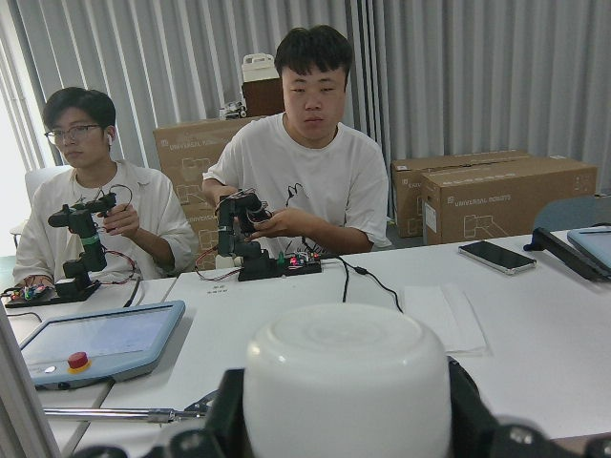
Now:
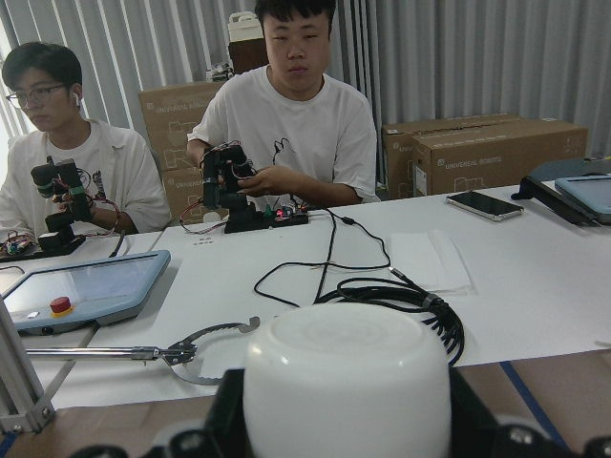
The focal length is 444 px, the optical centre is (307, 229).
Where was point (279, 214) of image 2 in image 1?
[292, 262]
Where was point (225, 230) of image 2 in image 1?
[239, 278]
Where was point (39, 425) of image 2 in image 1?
out of view
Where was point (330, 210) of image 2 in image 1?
[343, 258]
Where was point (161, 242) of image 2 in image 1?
[176, 290]
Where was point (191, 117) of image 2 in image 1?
[204, 154]
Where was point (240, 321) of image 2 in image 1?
hidden
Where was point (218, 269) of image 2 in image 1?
[232, 321]
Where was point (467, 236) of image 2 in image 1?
[480, 290]
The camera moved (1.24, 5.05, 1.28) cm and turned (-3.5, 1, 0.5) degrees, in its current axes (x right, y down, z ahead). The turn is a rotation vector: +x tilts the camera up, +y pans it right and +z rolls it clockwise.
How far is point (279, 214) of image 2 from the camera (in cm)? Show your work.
Match in image 1: (292, 262)
Lens distortion: small
Without the rotation = (292, 262) rotated by (3.5, -1, -0.5) degrees = (284, 235)
Shift in y = 235 - 214 = 21 px
Pixels from centre = 235 - 229 = 6 px
Depth = (focal length * move down - pixels from centre * move ahead) / shift = (444 * 5.05 - 6 * 1.28) / 21 = (2242.2 - 7.68) / 21 = 2234.52 / 21 = 106.4 cm
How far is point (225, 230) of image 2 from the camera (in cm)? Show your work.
Match in image 1: (239, 278)
Lens distortion: small
Without the rotation = (239, 278) rotated by (3.5, -1, -0.5) degrees = (232, 251)
Shift in y = 251 - 230 = 21 px
Pixels from centre = 251 - 229 = 22 px
Depth = (focal length * move down - pixels from centre * move ahead) / shift = (444 * 5.05 - 22 * 1.28) / 21 = (2242.2 - 28.16) / 21 = 2214.04 / 21 = 105.4 cm
